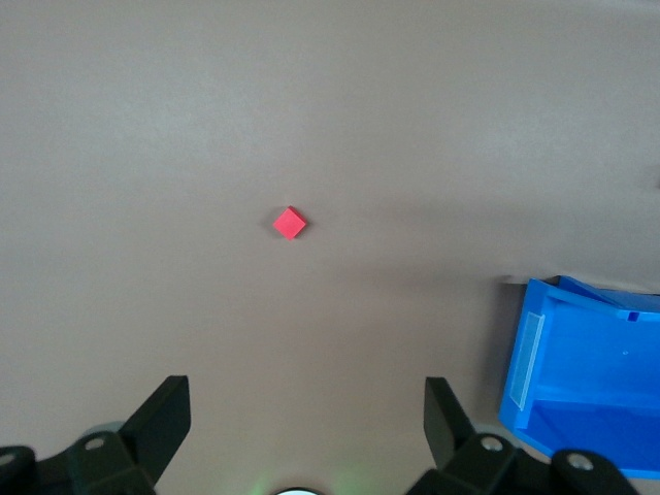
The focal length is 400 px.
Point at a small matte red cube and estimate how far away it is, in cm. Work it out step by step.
Position in the image: (290, 224)
Edges: (280, 233), (299, 214)
Size in the image = √((299 − 280)² + (233 − 214)²) = 27 px
Actual size ≈ 4.0 cm
Distance = focal length × actual size ÷ size in the image = 400 × 4.0 ÷ 27 = 59.3 cm
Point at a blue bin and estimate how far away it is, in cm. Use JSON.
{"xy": [583, 382], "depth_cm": 67.2}
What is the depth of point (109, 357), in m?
0.656
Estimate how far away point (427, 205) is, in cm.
61.0
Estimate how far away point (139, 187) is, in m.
0.600
